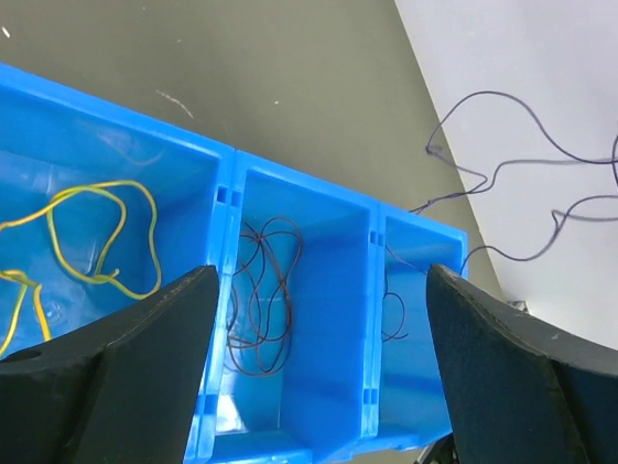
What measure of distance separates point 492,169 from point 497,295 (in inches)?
8.69

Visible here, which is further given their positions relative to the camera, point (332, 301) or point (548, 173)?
point (548, 173)

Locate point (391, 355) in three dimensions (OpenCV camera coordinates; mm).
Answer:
(101, 150, 526)

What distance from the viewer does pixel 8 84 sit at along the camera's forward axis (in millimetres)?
223

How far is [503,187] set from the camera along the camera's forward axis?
700 mm

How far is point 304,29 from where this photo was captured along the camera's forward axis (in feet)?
1.730

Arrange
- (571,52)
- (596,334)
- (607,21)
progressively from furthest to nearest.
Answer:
(596,334)
(571,52)
(607,21)

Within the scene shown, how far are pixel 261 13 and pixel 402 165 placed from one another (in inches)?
10.94

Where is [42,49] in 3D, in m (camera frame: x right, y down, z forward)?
(-0.211, -0.145, 0.337)

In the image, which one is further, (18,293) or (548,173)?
(548,173)

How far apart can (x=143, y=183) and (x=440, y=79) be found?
53.0 centimetres

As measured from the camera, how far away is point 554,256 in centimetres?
70.3

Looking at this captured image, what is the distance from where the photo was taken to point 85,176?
0.337 m

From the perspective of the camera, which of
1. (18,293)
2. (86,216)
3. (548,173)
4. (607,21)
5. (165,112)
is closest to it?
(18,293)

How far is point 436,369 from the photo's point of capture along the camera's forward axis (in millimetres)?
478

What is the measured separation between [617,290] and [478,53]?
431mm

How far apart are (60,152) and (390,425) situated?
0.429m

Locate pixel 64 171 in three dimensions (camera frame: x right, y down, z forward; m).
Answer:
(-0.188, -0.047, 0.329)

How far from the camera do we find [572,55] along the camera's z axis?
57.4cm

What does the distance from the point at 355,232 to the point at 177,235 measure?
0.160m

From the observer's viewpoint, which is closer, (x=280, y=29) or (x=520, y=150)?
(x=280, y=29)

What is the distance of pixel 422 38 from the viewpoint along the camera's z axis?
2.233 feet

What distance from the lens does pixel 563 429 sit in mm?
64
